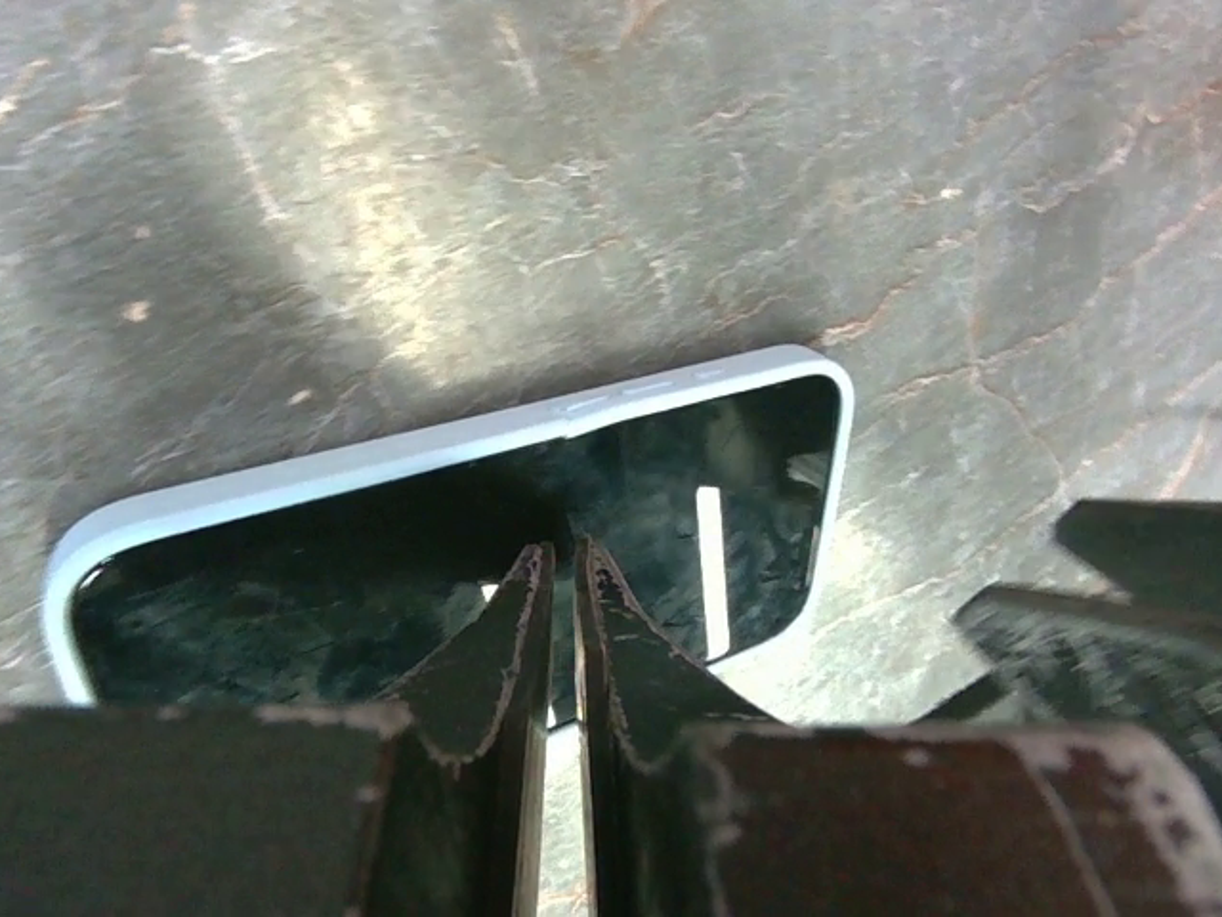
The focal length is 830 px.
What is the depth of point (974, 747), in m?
0.033
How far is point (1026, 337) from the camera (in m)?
0.218
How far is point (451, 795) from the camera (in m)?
0.044
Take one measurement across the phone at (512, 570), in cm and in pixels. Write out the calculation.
Actual size: about 15.5 cm
Edges: (60, 676), (837, 495)
Size in pixels = sqrt((837 - 60)^2 + (676 - 495)^2) = 798 px
